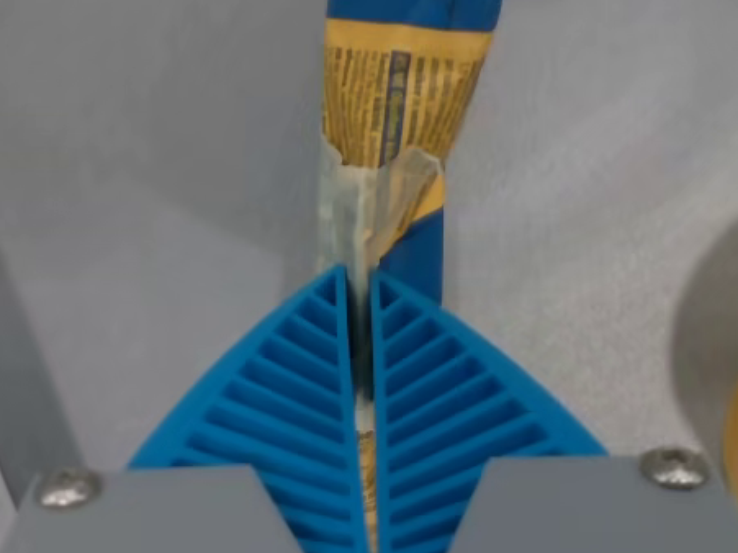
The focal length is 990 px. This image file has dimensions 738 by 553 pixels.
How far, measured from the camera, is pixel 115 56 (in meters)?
0.212

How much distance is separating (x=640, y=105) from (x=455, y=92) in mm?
56

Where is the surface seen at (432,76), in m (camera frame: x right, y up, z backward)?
(0.012, 0.036, -0.179)

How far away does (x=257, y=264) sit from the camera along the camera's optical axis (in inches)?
9.03

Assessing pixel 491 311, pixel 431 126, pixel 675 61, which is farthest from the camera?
pixel 491 311

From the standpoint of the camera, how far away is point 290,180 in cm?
22.2

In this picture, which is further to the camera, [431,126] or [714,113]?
[714,113]

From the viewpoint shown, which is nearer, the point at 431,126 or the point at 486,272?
the point at 431,126

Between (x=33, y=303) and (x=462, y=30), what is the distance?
0.121 metres

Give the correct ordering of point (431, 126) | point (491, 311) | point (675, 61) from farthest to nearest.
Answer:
point (491, 311) > point (675, 61) > point (431, 126)

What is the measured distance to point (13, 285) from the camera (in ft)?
0.755

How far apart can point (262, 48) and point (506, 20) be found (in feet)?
0.170

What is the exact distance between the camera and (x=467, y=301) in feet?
0.767

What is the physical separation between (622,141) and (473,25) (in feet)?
0.196

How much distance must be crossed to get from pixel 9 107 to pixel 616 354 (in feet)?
0.493

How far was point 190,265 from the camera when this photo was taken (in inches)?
9.03

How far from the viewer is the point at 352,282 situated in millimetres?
189

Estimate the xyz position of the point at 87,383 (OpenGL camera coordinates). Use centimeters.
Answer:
(-6.8, -2.6, -24.0)

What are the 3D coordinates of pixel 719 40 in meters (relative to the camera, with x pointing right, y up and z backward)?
(0.074, 0.050, -0.213)

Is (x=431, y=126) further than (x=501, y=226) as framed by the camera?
No

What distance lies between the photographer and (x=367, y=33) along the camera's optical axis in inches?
7.06

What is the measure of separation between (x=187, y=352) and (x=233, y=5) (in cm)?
8.2

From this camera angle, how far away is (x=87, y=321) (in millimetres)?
234
